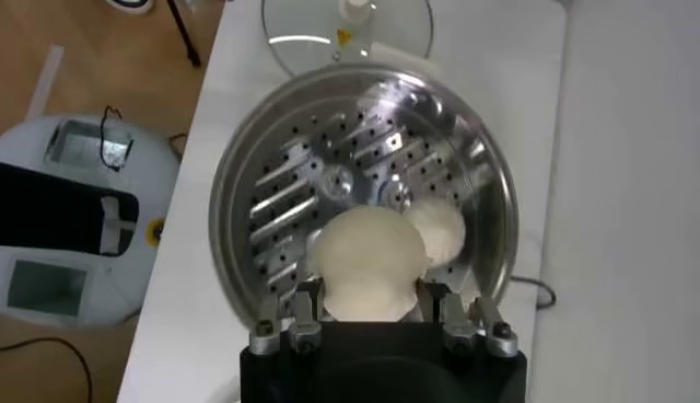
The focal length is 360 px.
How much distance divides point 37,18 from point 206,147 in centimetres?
127.6

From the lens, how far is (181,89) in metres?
1.296

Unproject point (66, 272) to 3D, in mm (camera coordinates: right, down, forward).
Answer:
(-750, 179, 923)

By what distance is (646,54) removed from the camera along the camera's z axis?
19.29 inches

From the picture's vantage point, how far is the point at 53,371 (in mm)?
1107

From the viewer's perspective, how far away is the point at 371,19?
1.982 feet

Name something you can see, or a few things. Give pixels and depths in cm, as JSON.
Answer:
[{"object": "bun", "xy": [366, 263], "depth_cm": 23.4}]

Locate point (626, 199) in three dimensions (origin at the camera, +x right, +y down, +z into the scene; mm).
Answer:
(368, -4, 480)

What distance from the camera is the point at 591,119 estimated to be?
1.852 feet

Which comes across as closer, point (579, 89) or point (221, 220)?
point (221, 220)

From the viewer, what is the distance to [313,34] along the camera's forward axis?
586 millimetres

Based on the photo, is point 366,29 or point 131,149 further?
point 131,149

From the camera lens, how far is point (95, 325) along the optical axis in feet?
3.101

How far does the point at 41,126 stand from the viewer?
970 mm

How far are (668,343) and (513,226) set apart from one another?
0.783 feet

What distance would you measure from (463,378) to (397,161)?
0.315 metres

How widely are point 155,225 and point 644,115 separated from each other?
106.5 cm

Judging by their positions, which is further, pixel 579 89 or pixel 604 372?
pixel 579 89
